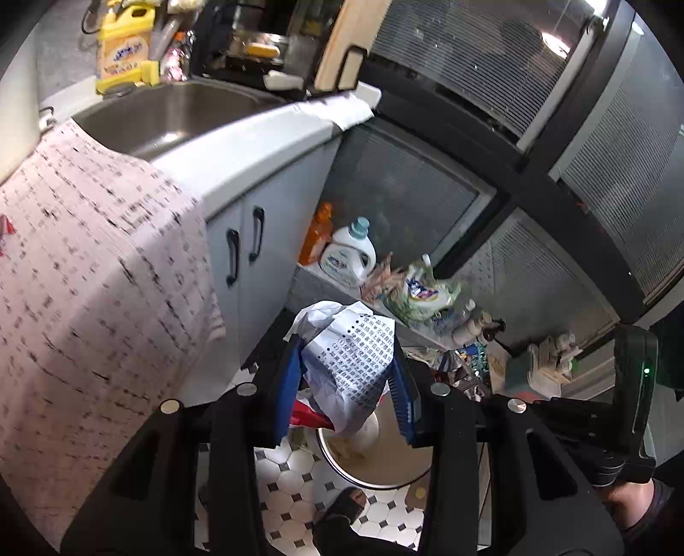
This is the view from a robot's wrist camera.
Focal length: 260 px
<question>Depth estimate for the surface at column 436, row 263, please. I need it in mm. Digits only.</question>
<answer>857</answer>
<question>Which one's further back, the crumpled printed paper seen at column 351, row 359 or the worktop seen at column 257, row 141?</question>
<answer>worktop</answer>
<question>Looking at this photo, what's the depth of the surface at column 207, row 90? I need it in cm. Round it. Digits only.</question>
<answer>42</answer>
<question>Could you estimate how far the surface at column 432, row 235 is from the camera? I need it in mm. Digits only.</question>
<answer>793</answer>
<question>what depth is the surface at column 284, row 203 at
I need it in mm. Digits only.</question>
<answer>467</answer>
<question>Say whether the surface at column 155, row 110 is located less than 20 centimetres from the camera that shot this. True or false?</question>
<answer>False</answer>
